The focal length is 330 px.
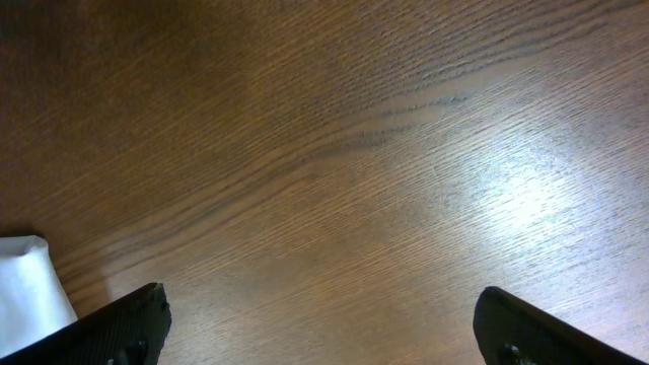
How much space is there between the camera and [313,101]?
18.5 centimetres

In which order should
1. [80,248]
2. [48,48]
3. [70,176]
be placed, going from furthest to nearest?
1. [80,248]
2. [70,176]
3. [48,48]

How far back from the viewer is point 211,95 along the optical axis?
7.21 inches

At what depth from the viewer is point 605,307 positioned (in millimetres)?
252

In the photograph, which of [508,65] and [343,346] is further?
[343,346]

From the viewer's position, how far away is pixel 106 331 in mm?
68

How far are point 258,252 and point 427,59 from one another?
0.526 ft

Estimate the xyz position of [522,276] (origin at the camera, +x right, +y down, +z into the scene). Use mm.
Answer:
(147, 69, 238)

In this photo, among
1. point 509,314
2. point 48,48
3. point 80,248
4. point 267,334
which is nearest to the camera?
point 509,314

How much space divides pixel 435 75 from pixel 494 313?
0.134 m

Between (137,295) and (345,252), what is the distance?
0.159 metres

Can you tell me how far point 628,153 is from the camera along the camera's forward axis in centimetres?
20.1

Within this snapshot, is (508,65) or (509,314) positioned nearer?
(509,314)

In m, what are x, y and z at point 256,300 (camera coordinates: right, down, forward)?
(-0.048, 0.088, 0.242)

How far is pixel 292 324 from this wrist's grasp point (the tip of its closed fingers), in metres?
0.176

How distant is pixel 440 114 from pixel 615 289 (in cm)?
20.1

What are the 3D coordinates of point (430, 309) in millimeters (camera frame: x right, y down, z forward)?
(83, 98, 249)

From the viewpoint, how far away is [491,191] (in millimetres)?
210

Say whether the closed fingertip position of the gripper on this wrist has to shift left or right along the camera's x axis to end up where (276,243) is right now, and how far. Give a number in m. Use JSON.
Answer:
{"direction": "left", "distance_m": 0.030}

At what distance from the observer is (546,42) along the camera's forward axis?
0.175 meters

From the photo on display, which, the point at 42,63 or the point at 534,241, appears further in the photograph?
the point at 534,241

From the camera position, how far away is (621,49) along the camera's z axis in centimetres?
17.7

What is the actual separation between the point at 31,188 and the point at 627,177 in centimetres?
37.6

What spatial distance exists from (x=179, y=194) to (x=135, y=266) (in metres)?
0.069

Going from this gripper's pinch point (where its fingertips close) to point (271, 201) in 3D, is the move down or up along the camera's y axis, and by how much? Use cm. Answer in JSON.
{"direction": "up", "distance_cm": 2.2}

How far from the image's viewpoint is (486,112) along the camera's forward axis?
0.189 metres

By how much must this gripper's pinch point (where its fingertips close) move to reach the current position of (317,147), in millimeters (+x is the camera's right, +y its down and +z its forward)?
(-2, -55, 101)
